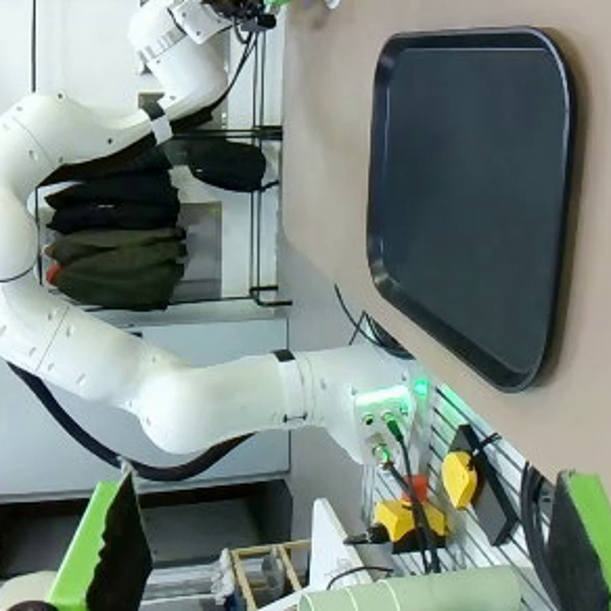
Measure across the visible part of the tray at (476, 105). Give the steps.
True size ≈ 26.5 cm
Edges: (461, 358), (478, 30)
Size in pixels = √((478 − 461)² + (358 − 30)²) = 328 px
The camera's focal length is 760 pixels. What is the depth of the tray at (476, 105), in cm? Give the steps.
Distance from the camera = focal length × true size / size in pixels = 760 × 26.5 / 328 = 61.4 cm
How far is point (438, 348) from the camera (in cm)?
67.5
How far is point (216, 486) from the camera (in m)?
5.079
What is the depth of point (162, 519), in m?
5.372
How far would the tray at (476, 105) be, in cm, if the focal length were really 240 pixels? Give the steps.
Distance from the camera = focal length × true size / size in pixels = 240 × 26.5 / 328 = 19.4 cm
